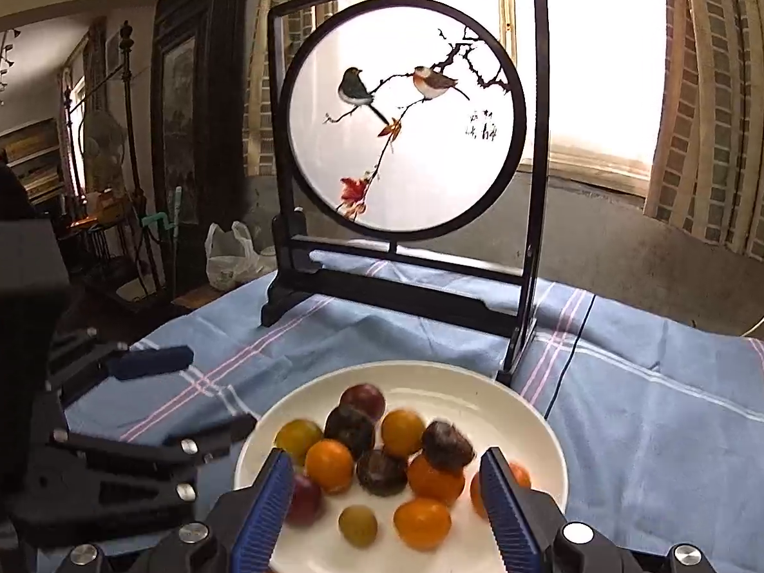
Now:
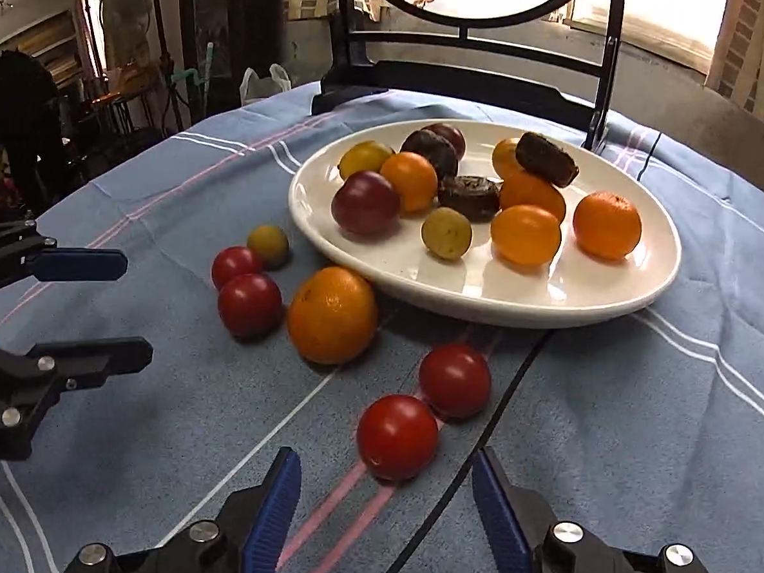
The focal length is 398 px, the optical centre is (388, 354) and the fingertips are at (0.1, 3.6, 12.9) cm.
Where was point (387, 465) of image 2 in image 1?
out of view
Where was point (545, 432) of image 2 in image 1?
out of view
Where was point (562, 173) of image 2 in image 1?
[459, 461]
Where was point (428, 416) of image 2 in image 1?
out of view
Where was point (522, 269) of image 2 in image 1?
[420, 549]
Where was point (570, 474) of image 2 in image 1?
out of view
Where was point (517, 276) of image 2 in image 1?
[415, 553]
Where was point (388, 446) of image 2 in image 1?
out of view
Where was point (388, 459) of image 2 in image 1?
out of view
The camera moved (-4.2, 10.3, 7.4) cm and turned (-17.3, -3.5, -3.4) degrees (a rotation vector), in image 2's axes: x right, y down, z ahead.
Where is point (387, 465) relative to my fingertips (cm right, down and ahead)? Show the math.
In image 1: out of view, so can't triangulate
Depth ≈ 13.3 cm
Right of the camera = (x - centre x) * depth / focal length = (387 - 388) * 13.3 / 398 = 0.0 cm
Down from the camera = (y - centre y) * depth / focal length = (465 - 354) * 13.3 / 398 = 3.7 cm
From the fingertips = (right, down, depth) - fingertips = (0.0, 3.7, 13.3) - (0.1, 3.6, 12.9) = (-0.1, 0.1, 0.4) cm
Between the fingers? yes
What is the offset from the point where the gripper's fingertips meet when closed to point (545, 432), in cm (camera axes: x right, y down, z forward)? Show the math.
In image 1: out of view, so can't triangulate
Depth ≈ 14.7 cm
Right of the camera ≈ 6.2 cm
Down from the camera ≈ 3.1 cm
From the fingertips = (right, down, depth) - fingertips = (6.2, 3.1, 14.7) - (0.1, 3.6, 12.9) = (6.1, -0.5, 1.8) cm
Between the fingers? no
